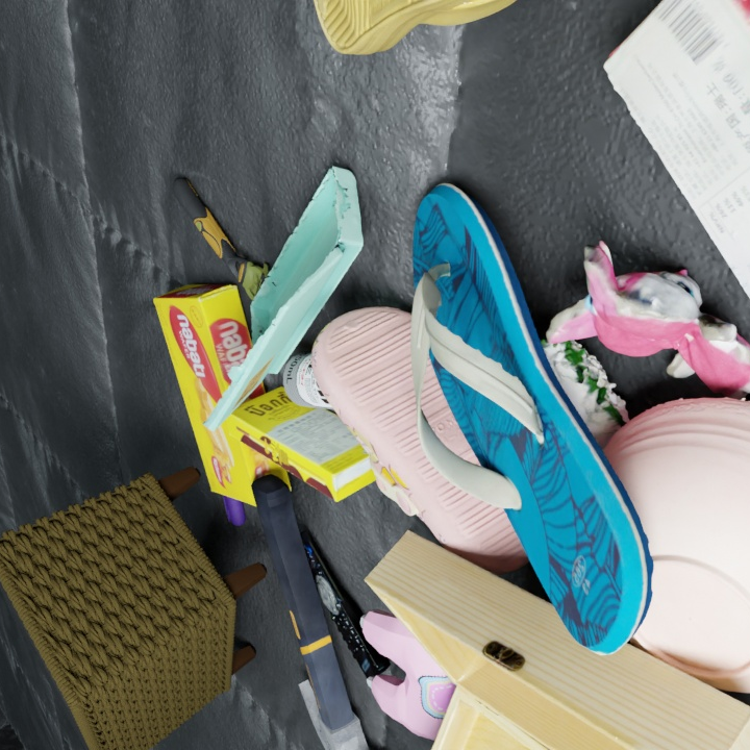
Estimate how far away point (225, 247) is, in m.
0.802
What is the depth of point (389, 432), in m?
0.586
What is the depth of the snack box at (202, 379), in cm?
87.8
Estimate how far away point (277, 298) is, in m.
0.658
